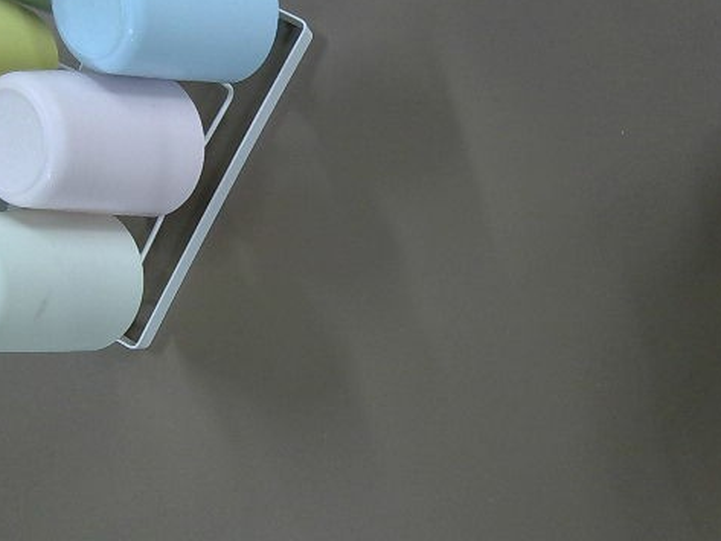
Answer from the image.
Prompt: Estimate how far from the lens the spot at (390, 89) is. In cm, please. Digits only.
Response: 43.1

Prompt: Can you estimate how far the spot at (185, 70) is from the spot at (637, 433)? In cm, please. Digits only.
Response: 29.7

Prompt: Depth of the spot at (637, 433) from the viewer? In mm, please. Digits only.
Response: 381

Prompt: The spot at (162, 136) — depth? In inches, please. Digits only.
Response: 13.1

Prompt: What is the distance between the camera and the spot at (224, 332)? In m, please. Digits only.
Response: 0.439

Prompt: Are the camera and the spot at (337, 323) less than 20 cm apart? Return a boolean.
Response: False

